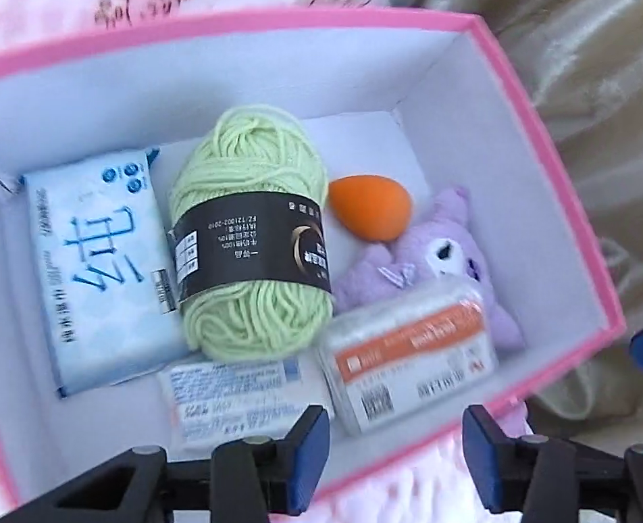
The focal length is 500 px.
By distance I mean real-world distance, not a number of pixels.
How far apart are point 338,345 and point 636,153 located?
0.431 meters

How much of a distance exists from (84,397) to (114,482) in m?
0.174

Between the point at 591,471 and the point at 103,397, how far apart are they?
23.2 centimetres

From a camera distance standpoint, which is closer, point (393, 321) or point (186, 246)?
point (186, 246)

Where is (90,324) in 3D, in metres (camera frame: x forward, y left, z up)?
(0.237, 0.118, -0.030)

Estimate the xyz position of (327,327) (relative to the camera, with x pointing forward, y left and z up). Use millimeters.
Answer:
(253, -3, -33)

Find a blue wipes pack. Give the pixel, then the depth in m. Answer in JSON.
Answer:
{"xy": [98, 268], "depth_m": 0.245}

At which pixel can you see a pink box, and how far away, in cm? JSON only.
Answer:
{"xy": [548, 153], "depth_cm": 25.6}

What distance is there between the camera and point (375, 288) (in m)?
0.280

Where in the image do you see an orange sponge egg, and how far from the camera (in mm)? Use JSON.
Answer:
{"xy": [369, 206], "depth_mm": 297}

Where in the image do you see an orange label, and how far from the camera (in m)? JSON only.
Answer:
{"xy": [409, 349], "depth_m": 0.248}

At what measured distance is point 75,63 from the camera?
7.65 inches

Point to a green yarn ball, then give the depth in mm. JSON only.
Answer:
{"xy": [250, 240], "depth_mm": 218}

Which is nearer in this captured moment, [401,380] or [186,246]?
[186,246]

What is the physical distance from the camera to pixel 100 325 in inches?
9.39

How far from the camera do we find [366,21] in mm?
251

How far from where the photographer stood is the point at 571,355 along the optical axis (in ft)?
0.748

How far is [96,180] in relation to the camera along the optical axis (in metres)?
0.253

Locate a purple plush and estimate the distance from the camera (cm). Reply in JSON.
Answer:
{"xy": [440, 248], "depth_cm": 29.6}

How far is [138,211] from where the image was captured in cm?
25.5

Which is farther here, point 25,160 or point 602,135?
point 602,135

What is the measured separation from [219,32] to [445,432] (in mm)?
206

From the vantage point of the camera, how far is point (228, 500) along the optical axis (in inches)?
3.02
